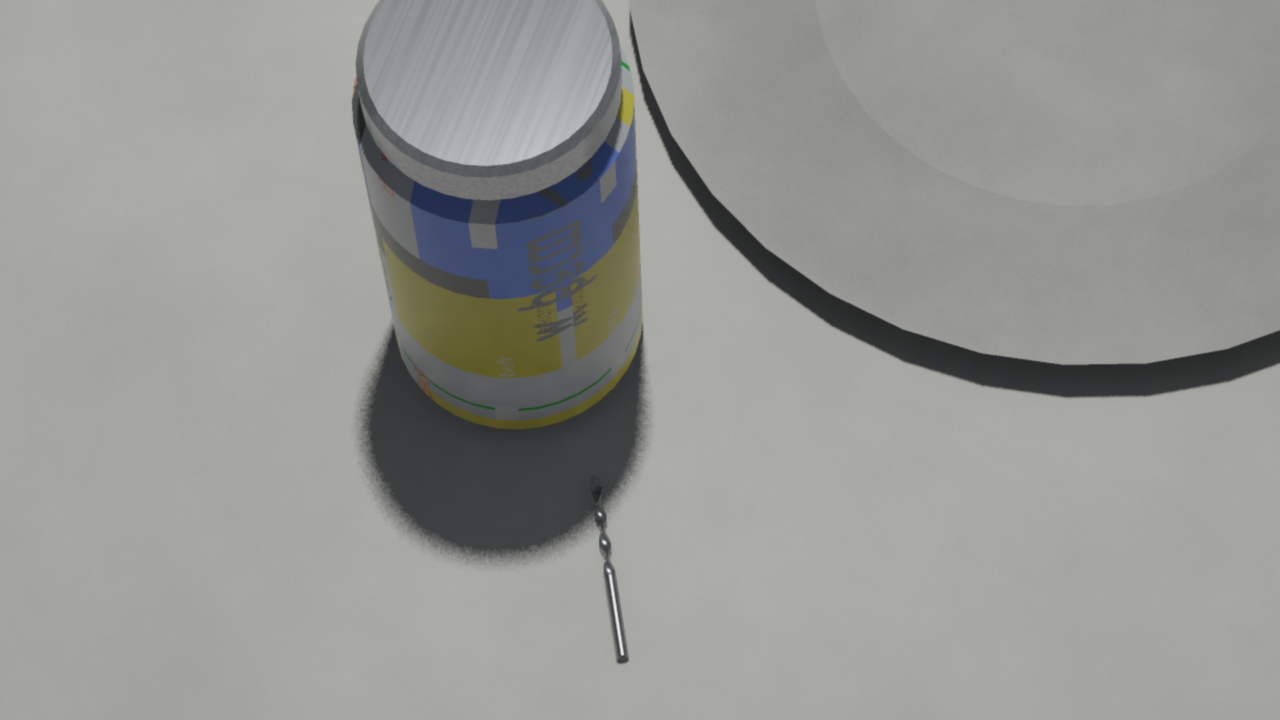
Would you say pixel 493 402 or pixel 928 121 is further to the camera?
pixel 928 121

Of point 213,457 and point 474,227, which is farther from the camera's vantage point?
point 213,457

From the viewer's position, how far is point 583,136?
72.9 centimetres

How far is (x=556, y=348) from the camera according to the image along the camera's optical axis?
0.81 meters

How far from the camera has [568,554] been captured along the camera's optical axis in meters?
0.84

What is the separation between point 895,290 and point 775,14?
96mm

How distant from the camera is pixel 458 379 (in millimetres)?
825

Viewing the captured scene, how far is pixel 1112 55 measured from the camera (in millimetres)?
896

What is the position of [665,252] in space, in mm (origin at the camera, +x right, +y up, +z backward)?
(7, 30, -876)

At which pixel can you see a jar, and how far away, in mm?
(503, 200), 738 mm

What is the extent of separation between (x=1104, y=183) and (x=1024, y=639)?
0.14 m

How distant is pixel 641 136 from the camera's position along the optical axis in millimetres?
892

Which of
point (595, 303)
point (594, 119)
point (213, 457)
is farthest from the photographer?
point (213, 457)

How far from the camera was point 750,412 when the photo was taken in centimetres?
85.4

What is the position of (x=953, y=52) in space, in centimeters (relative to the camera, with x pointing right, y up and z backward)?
(8.9, 8.8, -89.7)

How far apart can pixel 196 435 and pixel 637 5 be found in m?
0.17

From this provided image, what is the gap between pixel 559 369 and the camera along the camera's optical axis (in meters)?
0.82

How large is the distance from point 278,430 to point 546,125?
0.540ft
